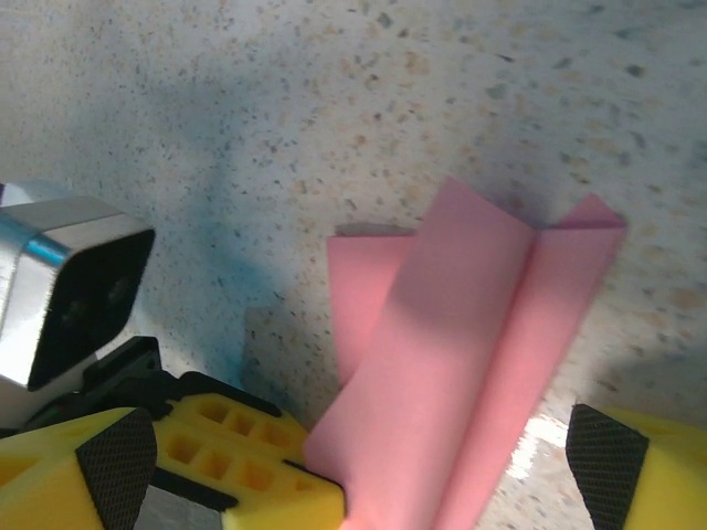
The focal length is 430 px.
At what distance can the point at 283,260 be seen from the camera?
0.160 metres

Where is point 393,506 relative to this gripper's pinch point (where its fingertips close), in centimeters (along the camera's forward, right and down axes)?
(3.1, 1.0, 3.4)

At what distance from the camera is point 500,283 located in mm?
100

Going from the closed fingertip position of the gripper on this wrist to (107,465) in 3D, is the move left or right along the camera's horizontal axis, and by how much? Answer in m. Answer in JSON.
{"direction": "left", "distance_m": 0.047}

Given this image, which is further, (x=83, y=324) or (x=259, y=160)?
(x=259, y=160)

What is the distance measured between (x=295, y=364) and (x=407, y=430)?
61 mm

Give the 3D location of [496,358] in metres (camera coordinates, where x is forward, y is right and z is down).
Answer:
(0.110, 0.036, 0.023)

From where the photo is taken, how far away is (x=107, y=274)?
0.123 metres

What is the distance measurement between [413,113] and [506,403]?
8.0 centimetres

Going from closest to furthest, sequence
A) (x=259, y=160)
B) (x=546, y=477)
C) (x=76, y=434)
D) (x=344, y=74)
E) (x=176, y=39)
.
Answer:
1. (x=76, y=434)
2. (x=546, y=477)
3. (x=344, y=74)
4. (x=259, y=160)
5. (x=176, y=39)

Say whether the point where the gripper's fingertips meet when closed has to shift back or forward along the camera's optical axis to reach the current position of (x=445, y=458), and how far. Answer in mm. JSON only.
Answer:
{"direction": "forward", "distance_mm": 22}

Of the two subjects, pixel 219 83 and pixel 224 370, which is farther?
pixel 224 370

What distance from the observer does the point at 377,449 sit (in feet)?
0.412

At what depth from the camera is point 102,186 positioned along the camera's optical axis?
26.6 cm

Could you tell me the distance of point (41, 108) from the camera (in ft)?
1.054

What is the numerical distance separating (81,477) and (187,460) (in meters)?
0.065

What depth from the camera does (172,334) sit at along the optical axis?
0.230 meters

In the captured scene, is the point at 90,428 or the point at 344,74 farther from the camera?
the point at 344,74

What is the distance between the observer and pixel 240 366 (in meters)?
0.191

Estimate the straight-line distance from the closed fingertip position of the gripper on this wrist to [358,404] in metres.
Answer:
0.036

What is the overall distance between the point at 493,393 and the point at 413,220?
0.051 m

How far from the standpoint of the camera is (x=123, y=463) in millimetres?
84

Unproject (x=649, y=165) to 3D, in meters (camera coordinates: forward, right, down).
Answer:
(0.084, 0.058, -0.020)

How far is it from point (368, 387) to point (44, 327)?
0.086 m

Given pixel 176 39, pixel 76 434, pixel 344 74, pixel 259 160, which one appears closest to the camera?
pixel 76 434

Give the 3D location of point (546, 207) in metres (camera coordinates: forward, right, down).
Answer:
(0.097, 0.043, -0.014)

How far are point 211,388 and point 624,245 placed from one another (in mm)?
138
